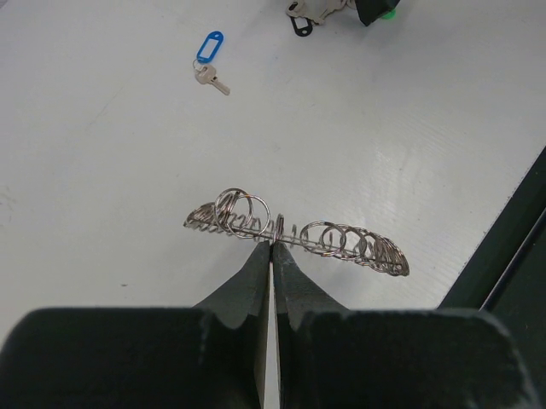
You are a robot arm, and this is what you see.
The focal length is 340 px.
**Question:** Distance, the table near [103, 170] to the point at [353, 146], in centimeters? Return JSON.
**Answer:** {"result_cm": 29.6}

**Question:** is the table near [103, 170] closer than 78 centimeters to the camera
Return JSON.
**Answer:** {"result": true}

**Question:** Need depth of the point at [19, 217] from the camera. Measure in centimeters. Return JSON.
**Answer:** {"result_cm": 40.2}

**Question:** How far is it from the point at [19, 217] over to the point at [414, 235], in centimeters? Return JSON.
**Answer:** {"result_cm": 45.7}

**Question:** please estimate depth for the point at [414, 235]
Measure in centimeters. Return JSON.
**Answer:** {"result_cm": 33.8}

